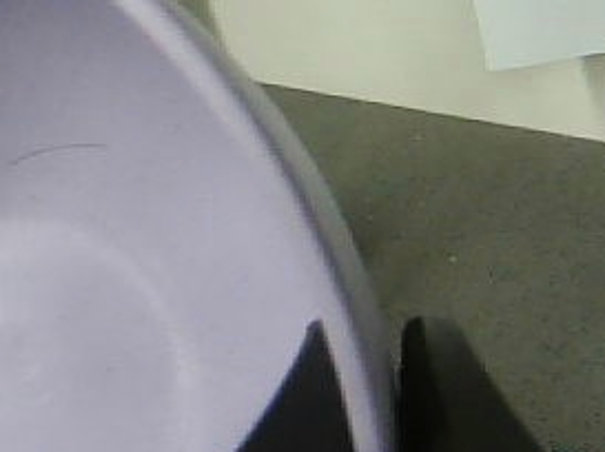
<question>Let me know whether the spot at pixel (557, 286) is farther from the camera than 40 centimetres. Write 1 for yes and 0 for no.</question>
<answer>1</answer>
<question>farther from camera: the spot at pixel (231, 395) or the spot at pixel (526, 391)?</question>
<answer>The spot at pixel (526, 391)</answer>
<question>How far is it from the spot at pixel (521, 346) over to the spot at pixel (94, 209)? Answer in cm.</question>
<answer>53.7 centimetres</answer>
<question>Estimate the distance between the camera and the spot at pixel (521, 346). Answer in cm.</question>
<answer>66.4 centimetres</answer>
